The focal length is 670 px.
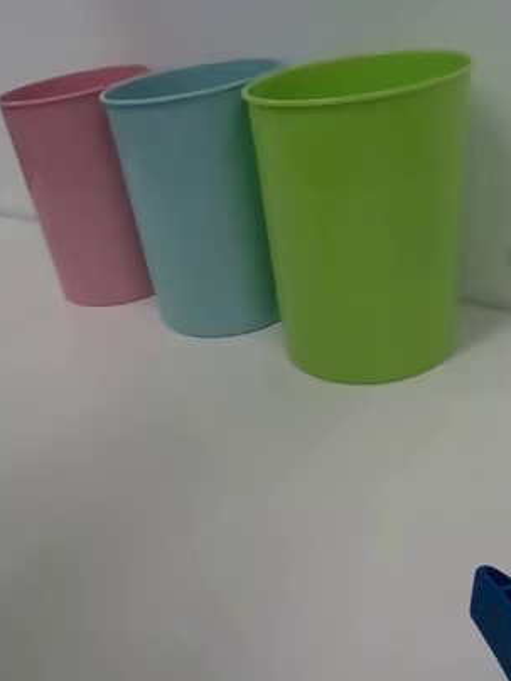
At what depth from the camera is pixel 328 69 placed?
0.57 m

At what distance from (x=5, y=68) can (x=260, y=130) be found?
587mm

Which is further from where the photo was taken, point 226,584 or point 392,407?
point 392,407

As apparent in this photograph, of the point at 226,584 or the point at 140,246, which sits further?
the point at 140,246

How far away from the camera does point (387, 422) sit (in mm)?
497

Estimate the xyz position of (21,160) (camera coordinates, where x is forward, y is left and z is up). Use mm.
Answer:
(687, 240, 183)

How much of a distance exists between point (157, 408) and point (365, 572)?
240mm

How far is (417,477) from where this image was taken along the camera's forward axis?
17.36 inches

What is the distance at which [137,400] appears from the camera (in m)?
0.57

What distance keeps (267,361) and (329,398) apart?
0.08 m

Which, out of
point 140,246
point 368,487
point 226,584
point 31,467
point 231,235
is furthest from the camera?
point 140,246

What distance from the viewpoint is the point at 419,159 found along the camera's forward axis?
457 millimetres

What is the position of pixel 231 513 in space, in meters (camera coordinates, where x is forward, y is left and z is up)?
(0.433, 0.016, -0.115)

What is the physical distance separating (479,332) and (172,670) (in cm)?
39.4

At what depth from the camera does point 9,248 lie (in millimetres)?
964

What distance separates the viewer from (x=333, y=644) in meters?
0.34

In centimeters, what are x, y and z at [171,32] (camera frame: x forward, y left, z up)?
(71.0, 8.8, 31.6)

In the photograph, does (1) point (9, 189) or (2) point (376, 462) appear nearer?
(2) point (376, 462)

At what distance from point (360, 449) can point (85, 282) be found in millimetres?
395

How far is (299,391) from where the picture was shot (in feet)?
1.80

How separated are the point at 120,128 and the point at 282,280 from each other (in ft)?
0.62

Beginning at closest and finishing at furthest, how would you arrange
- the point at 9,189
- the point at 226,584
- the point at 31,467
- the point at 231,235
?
the point at 226,584 → the point at 31,467 → the point at 231,235 → the point at 9,189

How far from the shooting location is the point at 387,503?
424 millimetres
